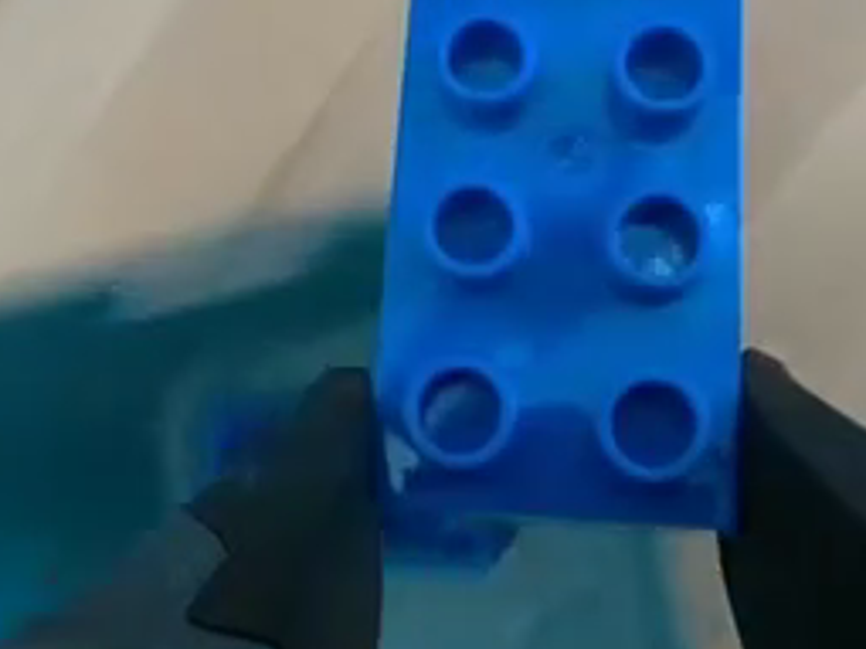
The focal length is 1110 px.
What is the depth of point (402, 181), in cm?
10.0
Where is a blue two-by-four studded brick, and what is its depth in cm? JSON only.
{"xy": [562, 229], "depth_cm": 9.7}
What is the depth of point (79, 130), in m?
0.279
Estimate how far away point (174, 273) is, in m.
0.187
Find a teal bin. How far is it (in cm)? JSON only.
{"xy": [42, 436], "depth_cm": 22.9}
